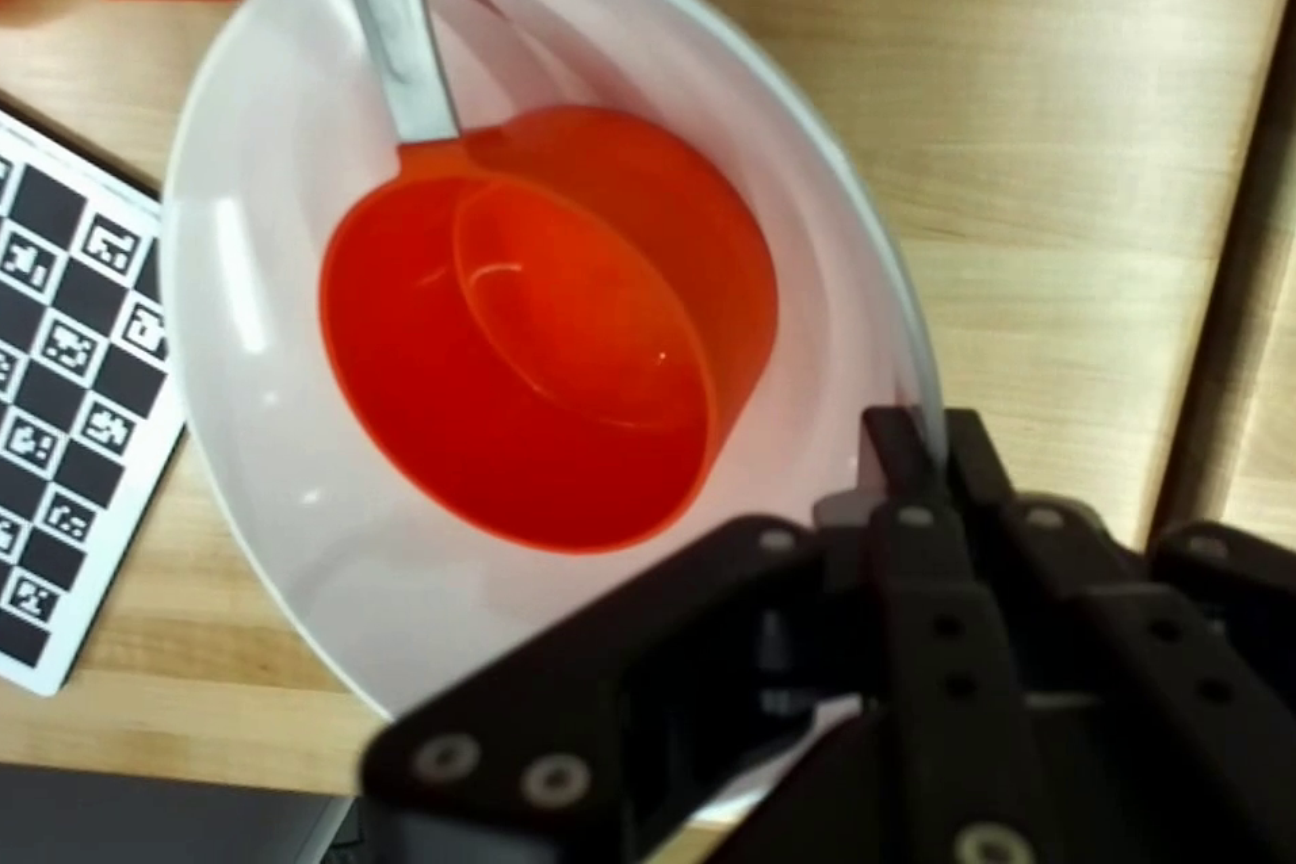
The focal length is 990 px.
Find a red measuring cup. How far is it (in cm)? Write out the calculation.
Position in the image: (553, 297)
Edges: (341, 385), (583, 107)
Apparent span = sqrt((583 - 341)**2 + (385 - 107)**2) = 369 px
True span ~ 7.6 cm
Depth = focal length * true span / apparent span = 990 * 7.6 / 369 = 20.4 cm
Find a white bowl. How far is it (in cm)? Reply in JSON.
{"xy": [415, 595], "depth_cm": 23.9}
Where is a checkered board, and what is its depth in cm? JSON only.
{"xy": [29, 401], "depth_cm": 33.2}
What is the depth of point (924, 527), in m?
0.12
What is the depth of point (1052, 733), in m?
0.09
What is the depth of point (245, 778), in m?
0.39
